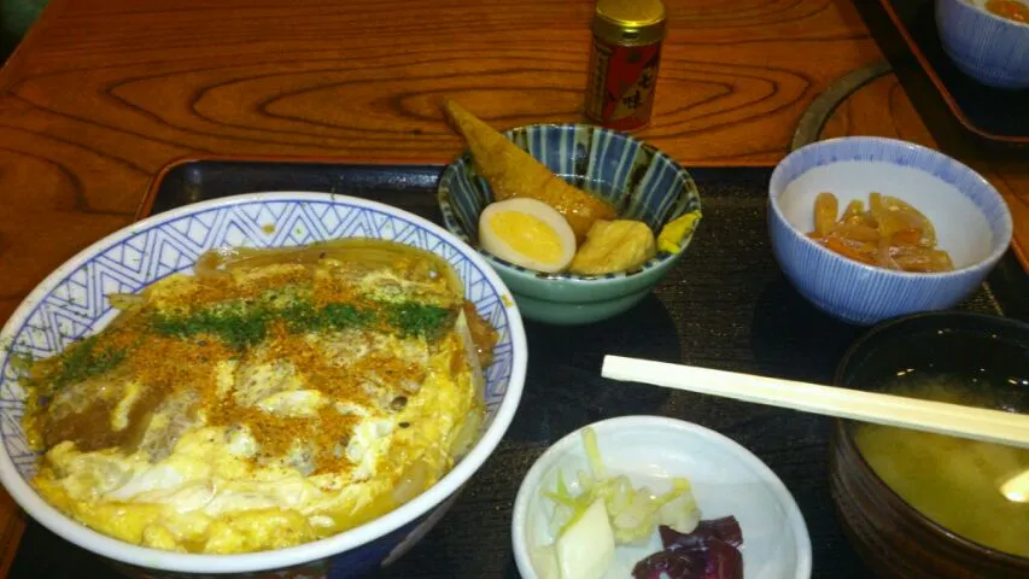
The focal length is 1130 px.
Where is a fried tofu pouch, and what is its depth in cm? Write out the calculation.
Pixel: (525, 174)
Edges: (445, 109), (611, 218)
Size in the image = √((611 − 445)² + (218 − 109)²) = 199 px
Actual size ≈ 9.8 cm
Distance from the camera = focal length × actual size / size in the image = 1130 × 9.8 / 199 = 55.6 cm
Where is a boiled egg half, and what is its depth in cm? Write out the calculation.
Pixel: (527, 234)
Edges: (479, 216), (574, 252)
Size in the image = √((574 − 479)² + (252 − 216)²) = 102 px
Actual size ≈ 4.8 cm
Distance from the camera = focal length × actual size / size in the image = 1130 × 4.8 / 102 = 53.2 cm
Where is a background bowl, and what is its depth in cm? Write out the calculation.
Pixel: (600, 177)
Edges: (448, 228), (699, 202)
Size in the image = √((699 − 448)² + (228 − 202)²) = 252 px
Actual size ≈ 12.3 cm
Distance from the camera = focal length × actual size / size in the image = 1130 × 12.3 / 252 = 55.2 cm
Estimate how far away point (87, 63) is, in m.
0.67
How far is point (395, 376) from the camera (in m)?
0.44
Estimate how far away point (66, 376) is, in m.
0.44
